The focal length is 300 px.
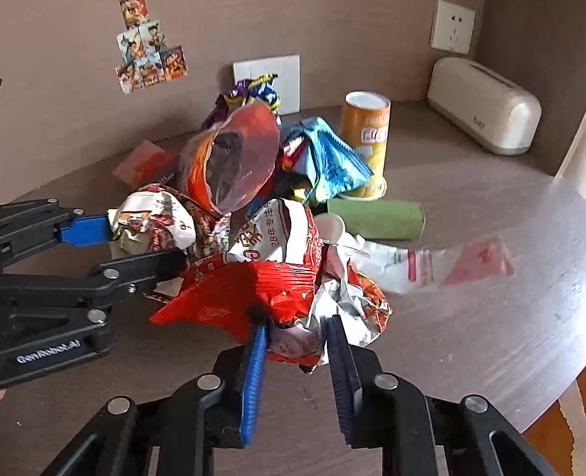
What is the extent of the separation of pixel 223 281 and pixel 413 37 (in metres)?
0.442

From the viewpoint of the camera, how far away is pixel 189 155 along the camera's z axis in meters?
0.172

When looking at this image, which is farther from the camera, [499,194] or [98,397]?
[499,194]

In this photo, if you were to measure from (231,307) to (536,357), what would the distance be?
0.728 feet

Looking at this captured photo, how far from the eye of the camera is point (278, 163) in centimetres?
18.8

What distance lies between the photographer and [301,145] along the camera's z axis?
0.186m

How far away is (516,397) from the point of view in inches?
5.53

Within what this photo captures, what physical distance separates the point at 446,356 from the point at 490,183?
230 millimetres

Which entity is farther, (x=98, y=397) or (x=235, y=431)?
(x=98, y=397)

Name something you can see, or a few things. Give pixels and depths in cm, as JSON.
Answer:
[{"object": "table", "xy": [517, 324], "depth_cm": 17.7}]

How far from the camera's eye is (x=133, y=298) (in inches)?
8.01

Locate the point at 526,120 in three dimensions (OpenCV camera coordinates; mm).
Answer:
(314, -165, 290)

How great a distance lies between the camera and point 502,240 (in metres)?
0.233

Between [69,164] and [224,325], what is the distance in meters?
0.378

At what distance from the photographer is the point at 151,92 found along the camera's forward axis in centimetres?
31.1

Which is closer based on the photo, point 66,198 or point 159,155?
point 159,155

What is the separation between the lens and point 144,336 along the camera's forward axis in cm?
18.3

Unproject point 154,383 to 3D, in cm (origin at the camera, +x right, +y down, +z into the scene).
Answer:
(-9.0, 9.2, 16.1)
